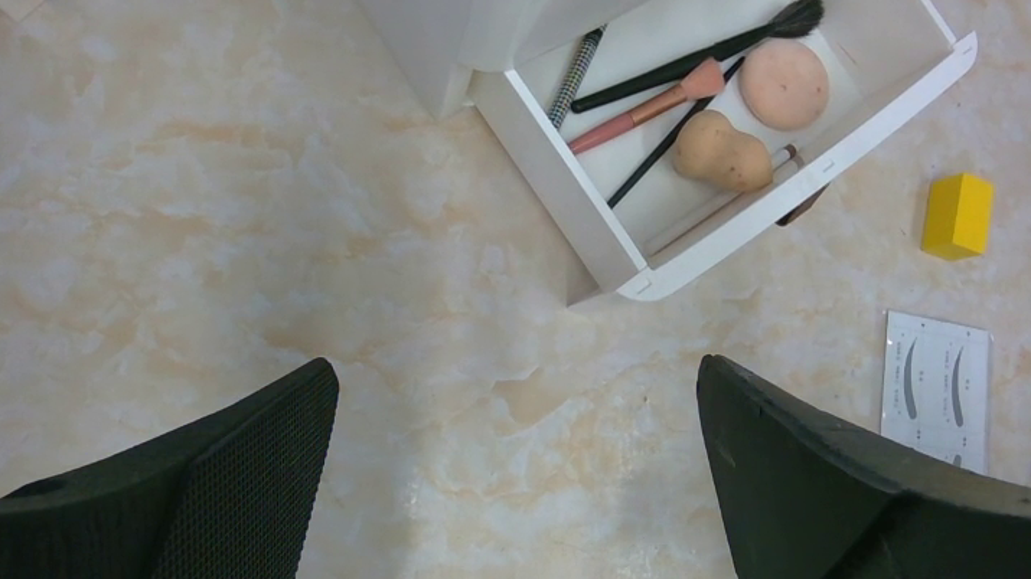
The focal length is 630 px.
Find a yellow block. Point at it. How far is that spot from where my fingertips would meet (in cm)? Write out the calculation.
Where the fingertips would meet: pixel (516, 372), depth ≈ 14.9 cm
Yellow block: pixel (953, 232), depth ≈ 39.5 cm
Ahead = object depth - fingertip depth = 39.5 - 14.9 = 24.6 cm
Right of the fingertips ≈ 28.0 cm
Down from the fingertips ≈ -5.7 cm
Straight-line distance = sqrt(ahead^2 + right^2 + down^2) = sqrt(24.6^2 + 28.0^2 + (-5.7)^2) = 37.7 cm
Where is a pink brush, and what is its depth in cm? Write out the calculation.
Position in the image: (702, 82)
Opposite edges: (595, 146), (722, 71)
Size in the image = sqrt((722 - 595)^2 + (146 - 71)^2) = 147 px
True size ≈ 9.0 cm
Depth = focal length * true size / size in the image = 630 * 9.0 / 147 = 38.6 cm
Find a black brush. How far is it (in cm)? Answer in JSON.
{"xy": [801, 16], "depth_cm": 38.3}
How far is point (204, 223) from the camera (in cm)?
32.1
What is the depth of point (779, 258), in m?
0.392
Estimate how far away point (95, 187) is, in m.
0.312
